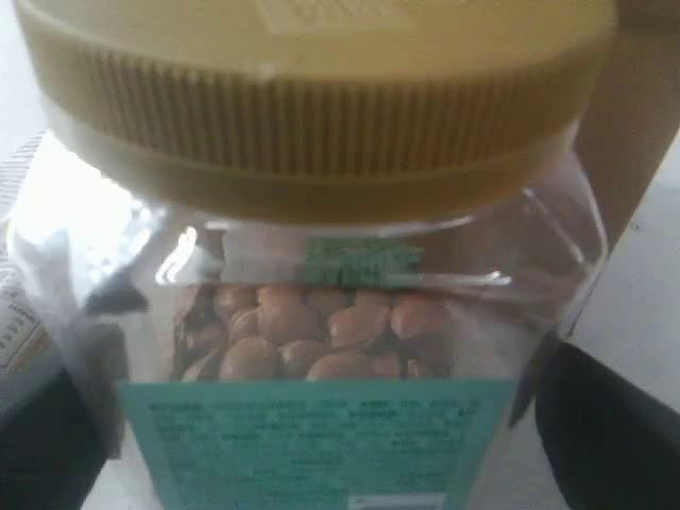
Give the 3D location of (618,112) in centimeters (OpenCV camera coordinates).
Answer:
(8.5, -3.6, 16.1)

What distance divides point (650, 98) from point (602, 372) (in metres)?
0.095

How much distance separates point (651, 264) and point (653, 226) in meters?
0.035

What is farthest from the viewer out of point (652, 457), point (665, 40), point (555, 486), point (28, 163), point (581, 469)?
point (28, 163)

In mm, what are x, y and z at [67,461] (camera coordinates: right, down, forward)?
(-50, 43, 98)

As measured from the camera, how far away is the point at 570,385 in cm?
10.9

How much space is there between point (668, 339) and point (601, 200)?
0.092 meters

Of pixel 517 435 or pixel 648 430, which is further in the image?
pixel 517 435

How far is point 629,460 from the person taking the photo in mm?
90

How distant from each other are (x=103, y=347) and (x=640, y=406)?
10.1 cm

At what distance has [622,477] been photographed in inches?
3.63

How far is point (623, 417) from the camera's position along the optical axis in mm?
92

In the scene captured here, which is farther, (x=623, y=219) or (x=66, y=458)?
(x=623, y=219)

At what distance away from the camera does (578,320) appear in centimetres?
23.7

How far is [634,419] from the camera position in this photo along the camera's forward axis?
0.292ft

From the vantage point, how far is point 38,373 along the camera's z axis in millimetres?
91

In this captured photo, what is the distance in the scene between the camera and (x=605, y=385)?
98mm

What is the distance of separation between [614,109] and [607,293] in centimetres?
12.1

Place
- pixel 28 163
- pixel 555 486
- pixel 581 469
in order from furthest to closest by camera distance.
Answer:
pixel 28 163
pixel 555 486
pixel 581 469

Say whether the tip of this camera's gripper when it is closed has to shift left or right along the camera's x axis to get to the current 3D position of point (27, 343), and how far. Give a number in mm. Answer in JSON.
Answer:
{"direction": "left", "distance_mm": 120}

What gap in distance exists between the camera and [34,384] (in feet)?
0.290

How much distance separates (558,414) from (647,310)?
0.161 metres

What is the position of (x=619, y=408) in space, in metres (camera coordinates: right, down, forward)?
(0.050, 0.031, 0.093)

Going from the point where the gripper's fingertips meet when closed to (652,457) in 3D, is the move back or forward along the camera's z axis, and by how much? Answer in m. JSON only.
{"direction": "back", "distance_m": 0.036}

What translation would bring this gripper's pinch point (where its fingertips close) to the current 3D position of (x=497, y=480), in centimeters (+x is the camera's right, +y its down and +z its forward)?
(5.5, 5.3, 6.1)

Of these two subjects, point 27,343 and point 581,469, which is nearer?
point 581,469

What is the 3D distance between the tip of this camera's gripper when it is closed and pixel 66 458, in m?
0.055
